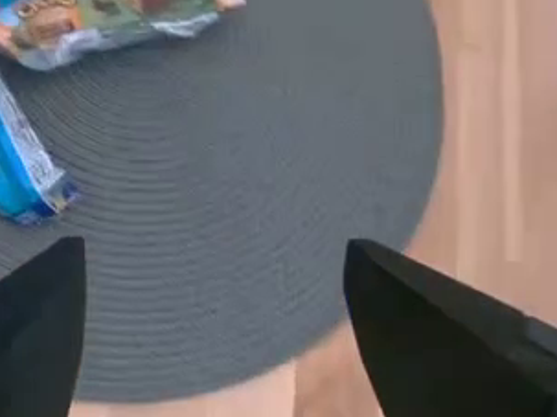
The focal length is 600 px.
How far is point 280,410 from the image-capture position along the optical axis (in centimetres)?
30.9

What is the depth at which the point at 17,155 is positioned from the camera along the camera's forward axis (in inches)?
9.81

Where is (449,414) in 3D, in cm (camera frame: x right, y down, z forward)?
(2.0, 2.5, 8.0)

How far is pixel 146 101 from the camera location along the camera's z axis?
0.304 metres

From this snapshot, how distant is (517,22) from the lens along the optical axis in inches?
16.97

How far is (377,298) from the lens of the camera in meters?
0.096

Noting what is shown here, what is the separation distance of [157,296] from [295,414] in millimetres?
92

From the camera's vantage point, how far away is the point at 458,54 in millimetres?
403

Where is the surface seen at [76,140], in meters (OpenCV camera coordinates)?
(-0.101, -0.034, 0.284)

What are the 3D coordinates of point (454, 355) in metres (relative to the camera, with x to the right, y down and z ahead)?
(0.020, 0.017, 0.077)

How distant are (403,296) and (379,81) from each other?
0.983 feet

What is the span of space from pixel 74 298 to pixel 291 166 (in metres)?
0.248

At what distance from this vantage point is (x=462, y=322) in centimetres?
7.8

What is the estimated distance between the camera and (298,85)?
1.138 feet

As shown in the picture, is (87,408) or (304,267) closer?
(87,408)

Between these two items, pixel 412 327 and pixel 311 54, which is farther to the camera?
pixel 311 54

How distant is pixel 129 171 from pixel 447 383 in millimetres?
238

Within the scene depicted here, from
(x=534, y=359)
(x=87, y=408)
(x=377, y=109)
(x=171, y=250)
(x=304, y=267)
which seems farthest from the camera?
(x=377, y=109)

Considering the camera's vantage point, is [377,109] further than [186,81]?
Yes

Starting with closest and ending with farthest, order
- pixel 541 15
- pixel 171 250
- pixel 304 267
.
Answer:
1. pixel 171 250
2. pixel 304 267
3. pixel 541 15

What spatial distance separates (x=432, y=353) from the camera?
0.270ft

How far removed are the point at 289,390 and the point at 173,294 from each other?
77 millimetres

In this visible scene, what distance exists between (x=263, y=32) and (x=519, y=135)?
0.180 m
